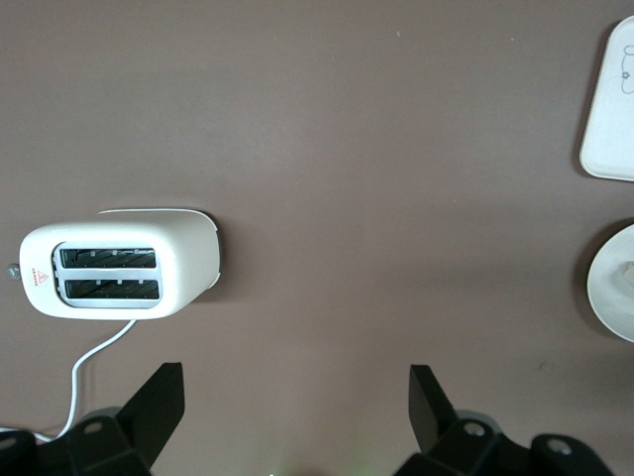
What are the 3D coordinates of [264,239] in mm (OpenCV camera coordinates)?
(-92, -5, 630)

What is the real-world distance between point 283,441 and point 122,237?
0.465 meters

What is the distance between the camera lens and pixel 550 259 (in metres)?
0.604

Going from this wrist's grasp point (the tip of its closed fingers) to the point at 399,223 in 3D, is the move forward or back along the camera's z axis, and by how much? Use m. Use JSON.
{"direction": "forward", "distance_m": 0.446}

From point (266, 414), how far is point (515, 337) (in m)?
0.449

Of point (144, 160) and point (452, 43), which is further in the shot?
point (144, 160)

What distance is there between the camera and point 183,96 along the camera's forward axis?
598 millimetres

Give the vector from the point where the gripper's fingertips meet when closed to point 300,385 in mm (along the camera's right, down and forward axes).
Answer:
(-24, 189, 509)

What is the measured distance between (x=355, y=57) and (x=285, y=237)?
0.295 m

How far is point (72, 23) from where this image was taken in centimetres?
58.9

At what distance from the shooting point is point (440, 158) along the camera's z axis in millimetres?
588

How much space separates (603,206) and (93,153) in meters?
0.813

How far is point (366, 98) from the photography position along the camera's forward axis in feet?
1.902

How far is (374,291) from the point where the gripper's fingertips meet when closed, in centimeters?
48.0

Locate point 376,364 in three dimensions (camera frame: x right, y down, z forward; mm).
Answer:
(97, 209, 656)

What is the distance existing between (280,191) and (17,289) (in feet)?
1.665

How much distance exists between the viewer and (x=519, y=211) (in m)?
0.594

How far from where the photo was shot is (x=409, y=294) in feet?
2.066

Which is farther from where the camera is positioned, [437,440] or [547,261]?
[547,261]

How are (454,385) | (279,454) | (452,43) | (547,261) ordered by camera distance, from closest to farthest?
(452,43) → (547,261) → (454,385) → (279,454)

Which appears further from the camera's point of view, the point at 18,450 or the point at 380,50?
the point at 380,50

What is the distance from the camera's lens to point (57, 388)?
2.324 ft

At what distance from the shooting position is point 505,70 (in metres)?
0.559

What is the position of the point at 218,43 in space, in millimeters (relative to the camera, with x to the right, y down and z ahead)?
(-155, -302, 579)

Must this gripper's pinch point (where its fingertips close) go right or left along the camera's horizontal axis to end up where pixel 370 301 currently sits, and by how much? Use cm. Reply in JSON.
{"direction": "right", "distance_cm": 9.5}

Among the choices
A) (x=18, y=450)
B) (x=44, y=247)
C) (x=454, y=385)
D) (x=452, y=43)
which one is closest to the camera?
(x=18, y=450)

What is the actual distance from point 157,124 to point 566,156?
635mm
